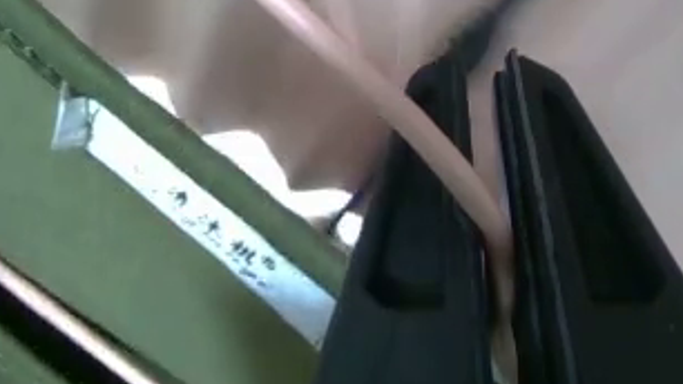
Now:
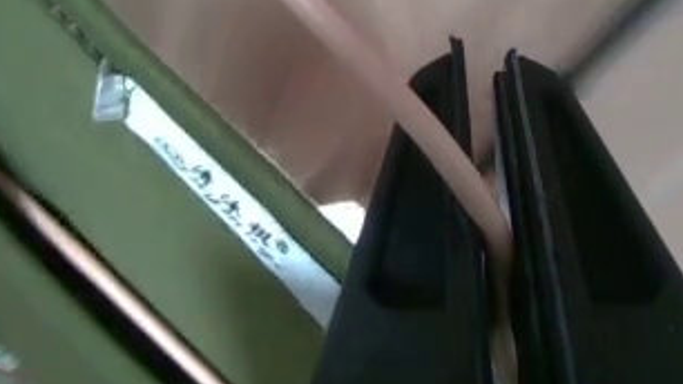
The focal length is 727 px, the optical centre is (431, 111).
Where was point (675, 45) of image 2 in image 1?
[652, 38]
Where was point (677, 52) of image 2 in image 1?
[655, 46]
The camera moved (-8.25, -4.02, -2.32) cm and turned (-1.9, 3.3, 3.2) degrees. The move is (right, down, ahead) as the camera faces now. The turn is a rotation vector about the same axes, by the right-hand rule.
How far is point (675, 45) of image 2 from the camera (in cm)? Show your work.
Same point in image 1: (652, 38)
Lens distortion: small
Corrected for the turn = (652, 38) rotated by (1.9, -3.3, -3.2) degrees = (603, 4)
Shift in x = 603 - 675 = -72 px
Pixels from centre = 603 - 431 = 172 px
Depth = (focal length × move right - pixels from centre × move ahead) / shift = (727 × (-8.25) - 172 × (-2.32)) / (-72) = (-5997.75 - (-399.04)) / (-72) = -5598.71 / (-72) = 77.8 cm
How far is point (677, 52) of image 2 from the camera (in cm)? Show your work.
Same point in image 1: (655, 46)
Lens distortion: small
Corrected for the turn = (655, 46) rotated by (1.9, -3.3, -3.2) degrees = (606, 12)
Shift in x = 606 - 677 = -71 px
Pixels from centre = 606 - 431 = 175 px
Depth = (focal length × move right - pixels from centre × move ahead) / shift = (727 × (-8.25) - 175 × (-2.32)) / (-71) = (-5997.75 - (-406)) / (-71) = -5591.75 / (-71) = 78.8 cm
